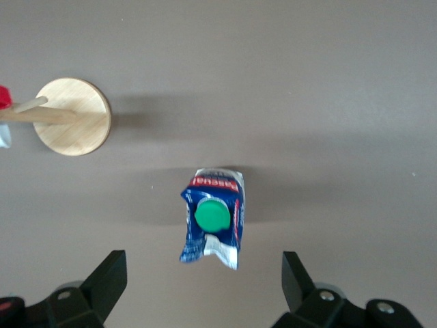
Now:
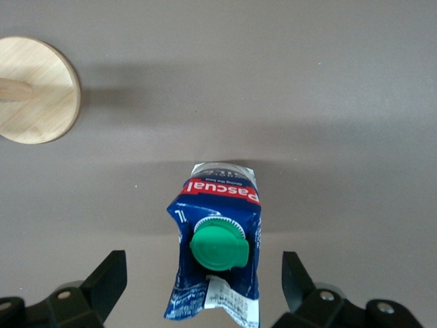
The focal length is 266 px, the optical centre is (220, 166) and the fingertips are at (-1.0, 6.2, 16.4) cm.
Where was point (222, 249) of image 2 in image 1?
[214, 218]
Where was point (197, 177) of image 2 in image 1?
[199, 175]
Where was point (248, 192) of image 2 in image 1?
[231, 184]
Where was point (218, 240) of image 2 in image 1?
[212, 213]
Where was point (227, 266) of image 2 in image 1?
[217, 227]
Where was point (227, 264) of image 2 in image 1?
[217, 226]
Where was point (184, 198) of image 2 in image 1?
[191, 188]
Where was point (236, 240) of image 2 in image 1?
[223, 213]
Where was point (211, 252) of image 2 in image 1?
[208, 219]
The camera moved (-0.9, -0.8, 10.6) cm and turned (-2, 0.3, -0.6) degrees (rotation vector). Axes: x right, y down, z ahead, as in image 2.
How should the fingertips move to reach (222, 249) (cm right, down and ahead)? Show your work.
Match in image 1: (214, 218)
Lens distortion: small
Corrected for the turn = (214, 218) rotated by (2, -0.3, 0.6) degrees = (212, 208)
Shift in y = 208 - 249 = -41 px
Pixels from centre = 208 - 166 = 42 px
Depth = (focal length · move down - pixels from centre · move ahead) / shift = (266 · (-0.8) - 42 · 10.6) / (-41) = (-212.8 - 445.2) / (-41) = -658 / (-41) = 16.0 cm
Right of the camera = (x - centre x) · depth / focal length = (222 - 220) · 16.0 / 266 = 0.1 cm
Down from the camera = (y - centre y) · depth / focal length = (249 - 166) · 16.0 / 266 = 5.0 cm
Offset = (right, down, depth) - fingertips = (0.1, 5.0, 16.0) - (-1.0, 6.2, 16.4) = (1.1, -1.2, -0.4) cm
If I closed now, would that point be between the fingertips? maybe
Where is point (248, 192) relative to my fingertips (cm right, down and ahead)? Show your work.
Match in image 1: (231, 184)
Lens distortion: small
Corrected for the turn = (231, 184) rotated by (2, -0.3, 0.6) degrees = (229, 175)
Shift in x = 229 - 248 = -19 px
Pixels from centre = 229 - 220 = 9 px
Depth = (focal length · move right - pixels from centre · move ahead) / shift = (266 · (-0.9) - 9 · 10.6) / (-19) = (-239.4 - 95.4) / (-19) = -334.8 / (-19) = 17.6 cm
Right of the camera = (x - centre x) · depth / focal length = (248 - 220) · 17.6 / 266 = 1.9 cm
Down from the camera = (y - centre y) · depth / focal length = (192 - 166) · 17.6 / 266 = 1.7 cm
Offset = (right, down, depth) - fingertips = (1.9, 1.7, 17.6) - (-1.0, 6.2, 16.4) = (2.9, -4.5, 1.2) cm
If I closed now, would that point be between the fingertips? no
